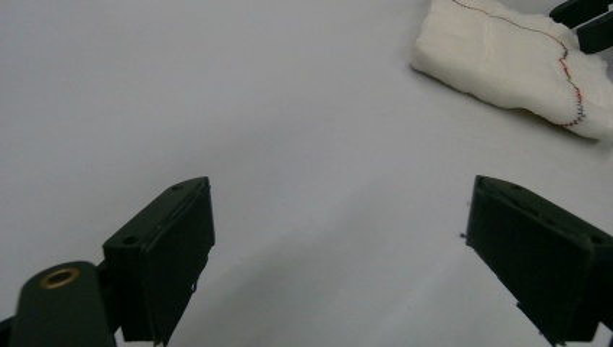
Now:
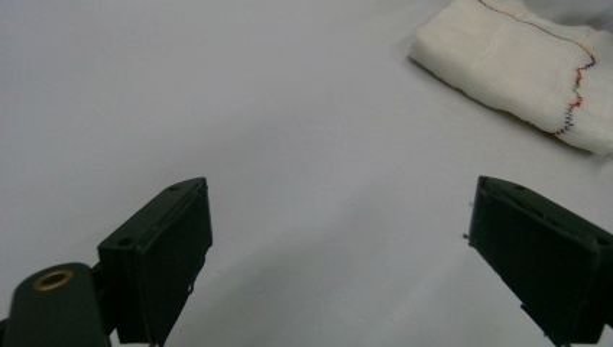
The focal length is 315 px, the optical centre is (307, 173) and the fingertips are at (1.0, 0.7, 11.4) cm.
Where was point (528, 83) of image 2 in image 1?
[536, 78]
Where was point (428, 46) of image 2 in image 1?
[432, 57]
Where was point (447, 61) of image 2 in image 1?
[456, 70]
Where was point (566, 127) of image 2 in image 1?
[579, 119]
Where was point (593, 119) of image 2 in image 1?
[599, 109]
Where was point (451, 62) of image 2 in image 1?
[461, 70]
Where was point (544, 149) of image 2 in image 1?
[552, 141]
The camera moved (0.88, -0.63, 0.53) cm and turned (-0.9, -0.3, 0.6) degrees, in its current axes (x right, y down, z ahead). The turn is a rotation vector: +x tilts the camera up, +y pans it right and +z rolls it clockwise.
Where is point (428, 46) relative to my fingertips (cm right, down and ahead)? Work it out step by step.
In image 1: (432, 57)
Lens distortion: small
Corrected for the turn = (432, 57) rotated by (0.9, 0.3, -0.6) degrees = (433, 50)
Disparity in x = 433 - 428 = 5 px, too small to triangulate
Depth by eye ≈ 21.1 cm
Right of the camera = (x - centre x) × depth / focal length = (428 - 307) × 21.1 / 315 = 8.1 cm
Down from the camera = (y - centre y) × depth / focal length = (46 - 173) × 21.1 / 315 = -8.5 cm
From the fingertips = (right, down, depth) - fingertips = (8.1, -8.5, 21.1) - (1.0, 0.7, 11.4) = (7.1, -9.2, 9.7) cm
Between the fingers? no
